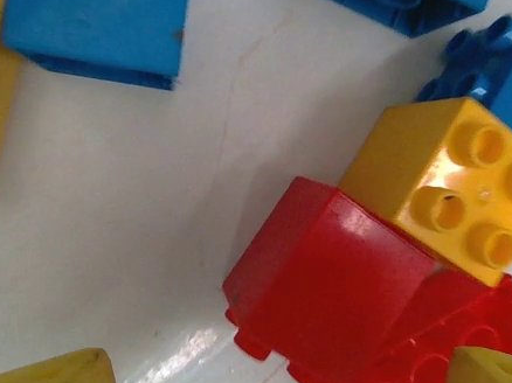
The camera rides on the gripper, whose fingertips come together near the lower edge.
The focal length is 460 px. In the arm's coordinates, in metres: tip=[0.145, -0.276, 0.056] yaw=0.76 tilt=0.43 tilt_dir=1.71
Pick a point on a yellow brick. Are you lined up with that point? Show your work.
Yellow brick: pixel (441, 169)
Where the gripper would land: (269, 353)
Gap right in the image ≈ 0.036 m
Gap up in the image ≈ 0.040 m
Image right, in the arm's axes = (cos(yaw), sin(yaw)) = (cos(0.76), sin(0.76)) = (0.725, 0.689)
Image up, in the arm's axes = (-sin(yaw), cos(yaw)) = (-0.689, 0.725)
Move = gap right × image right + gap up × image up = 0.036 × (0.725, 0.689) + 0.040 × (-0.689, 0.725) = (-0.001, 0.054) m
Target = tip + move = (0.145, -0.276) + (-0.001, 0.054) = (0.144, -0.222) m
Distance to move = √((-0.001)² + 0.054²) = 0.054 m
Lined up (within 0.02 m)? 0.054 ≥ 0.02, so no
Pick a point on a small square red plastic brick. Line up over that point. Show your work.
Small square red plastic brick: pixel (326, 277)
Where the gripper would land: (269, 353)
Gap right in the image ≈ 0.014 m
Gap up in the image ≈ 0.016 m
Image right, in the arm's axes = (cos(yaw), sin(yaw)) = (cos(0.76), sin(0.76)) = (0.725, 0.689)
Image up, in the arm's axes = (-sin(yaw), cos(yaw)) = (-0.689, 0.725)
Move = gap right × image right + gap up × image up = 0.014 × (0.725, 0.689) + 0.016 × (-0.689, 0.725) = (-0.001, 0.021) m
Target = tip + move = (0.145, -0.276) + (-0.001, 0.021) = (0.144, -0.255) m
Distance to move = √((-0.001)² + 0.021²) = 0.021 m
Lined up already (within 0.02 m)? 0.021 ≥ 0.02, so no
